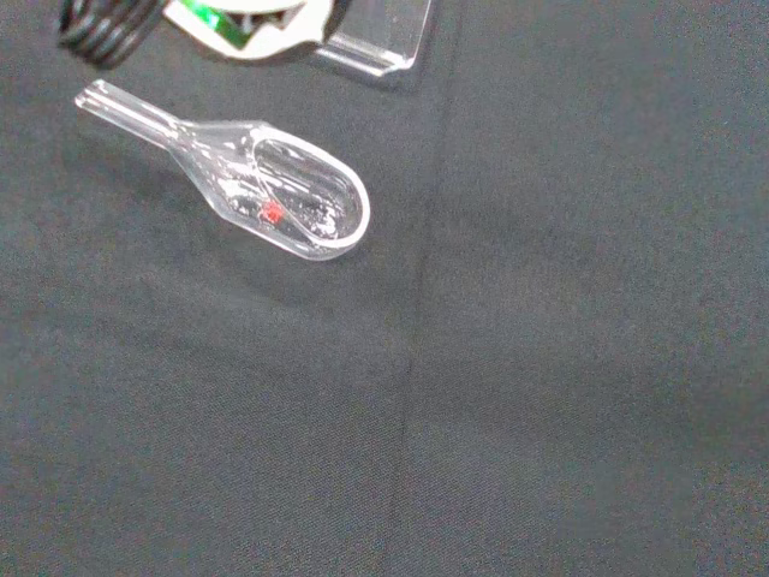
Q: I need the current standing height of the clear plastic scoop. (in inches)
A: Around 1.1 inches.
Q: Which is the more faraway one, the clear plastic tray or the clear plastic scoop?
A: The clear plastic tray.
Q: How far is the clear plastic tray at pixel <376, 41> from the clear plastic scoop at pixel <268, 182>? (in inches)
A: Around 4.0 inches.
